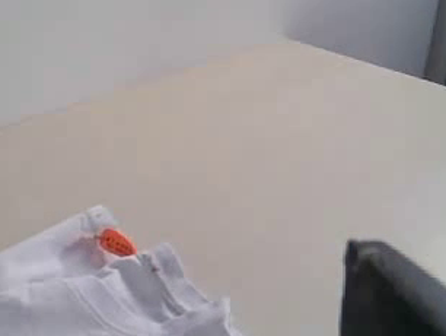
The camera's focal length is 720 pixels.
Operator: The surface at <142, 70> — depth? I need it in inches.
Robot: The camera is 36.8 in from the surface at <142, 70>.
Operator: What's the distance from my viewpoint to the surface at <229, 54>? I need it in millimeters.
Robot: Somewhere near 1064 mm.
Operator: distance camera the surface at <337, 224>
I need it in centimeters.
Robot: It's about 67.4 cm away.
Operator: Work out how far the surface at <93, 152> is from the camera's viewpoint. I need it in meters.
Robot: I'd estimate 0.762 m.
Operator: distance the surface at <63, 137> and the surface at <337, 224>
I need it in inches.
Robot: approx 12.2 in
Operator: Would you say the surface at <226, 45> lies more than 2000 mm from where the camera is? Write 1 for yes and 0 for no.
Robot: 0
